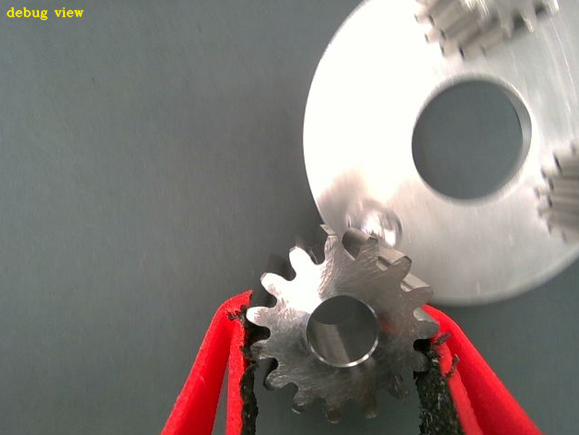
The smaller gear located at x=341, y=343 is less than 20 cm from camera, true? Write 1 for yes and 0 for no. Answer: 1
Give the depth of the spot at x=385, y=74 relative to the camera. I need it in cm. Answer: 14.2 cm
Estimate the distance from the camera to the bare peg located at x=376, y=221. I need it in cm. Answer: 15.1 cm
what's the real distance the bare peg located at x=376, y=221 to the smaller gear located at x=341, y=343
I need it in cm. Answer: 7.7 cm
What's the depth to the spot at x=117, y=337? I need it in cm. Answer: 16.7 cm
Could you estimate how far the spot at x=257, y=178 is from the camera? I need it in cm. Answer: 15.5 cm
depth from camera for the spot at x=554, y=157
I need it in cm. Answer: 14.9 cm
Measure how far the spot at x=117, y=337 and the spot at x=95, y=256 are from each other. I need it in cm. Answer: 4.0 cm
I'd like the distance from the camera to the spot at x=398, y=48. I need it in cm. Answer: 14.1 cm
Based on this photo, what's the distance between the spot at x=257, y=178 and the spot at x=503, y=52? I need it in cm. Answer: 11.2 cm
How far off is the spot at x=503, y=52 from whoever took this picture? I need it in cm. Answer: 14.2 cm
